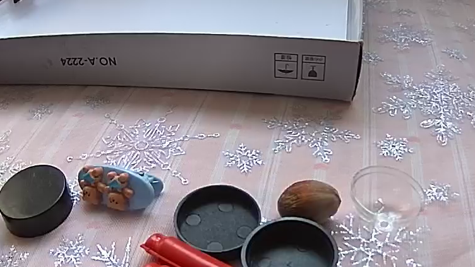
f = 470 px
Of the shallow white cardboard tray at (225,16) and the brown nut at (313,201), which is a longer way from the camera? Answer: shallow white cardboard tray
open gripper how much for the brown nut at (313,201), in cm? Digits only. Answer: 1.5
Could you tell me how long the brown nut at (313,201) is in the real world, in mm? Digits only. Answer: 23
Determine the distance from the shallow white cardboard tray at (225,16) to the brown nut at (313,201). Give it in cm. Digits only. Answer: 20.9
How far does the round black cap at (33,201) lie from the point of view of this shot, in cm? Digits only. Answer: 17.1
